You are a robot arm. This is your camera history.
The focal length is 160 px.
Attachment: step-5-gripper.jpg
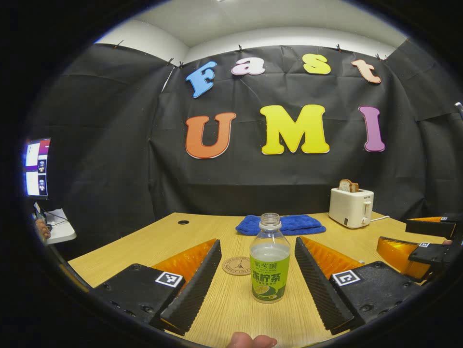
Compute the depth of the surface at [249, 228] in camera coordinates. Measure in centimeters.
Its depth is about 50.2 centimetres.

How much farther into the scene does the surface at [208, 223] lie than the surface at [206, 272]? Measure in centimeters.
52.1 centimetres behind.

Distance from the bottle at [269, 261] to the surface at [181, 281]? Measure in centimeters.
Best guess: 12.2 centimetres.

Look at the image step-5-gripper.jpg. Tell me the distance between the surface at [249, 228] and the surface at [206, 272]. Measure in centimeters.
43.5 centimetres

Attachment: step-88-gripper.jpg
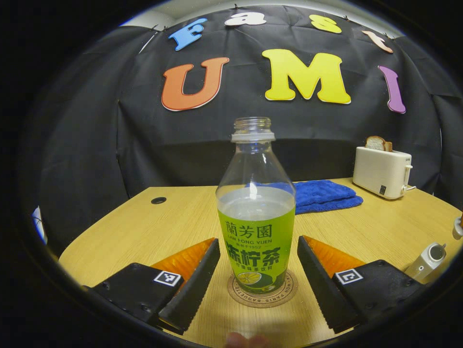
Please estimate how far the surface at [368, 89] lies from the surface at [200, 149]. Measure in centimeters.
Somewhere around 75.5 centimetres.

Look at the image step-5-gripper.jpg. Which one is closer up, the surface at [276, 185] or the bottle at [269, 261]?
The bottle at [269, 261], it seems.

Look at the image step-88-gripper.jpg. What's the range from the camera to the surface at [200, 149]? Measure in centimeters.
About 53.3 centimetres from the camera.

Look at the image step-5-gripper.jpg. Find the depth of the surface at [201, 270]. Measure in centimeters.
It's about 8.9 centimetres away.

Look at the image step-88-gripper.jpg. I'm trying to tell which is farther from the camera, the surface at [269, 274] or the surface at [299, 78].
That's the surface at [299, 78].

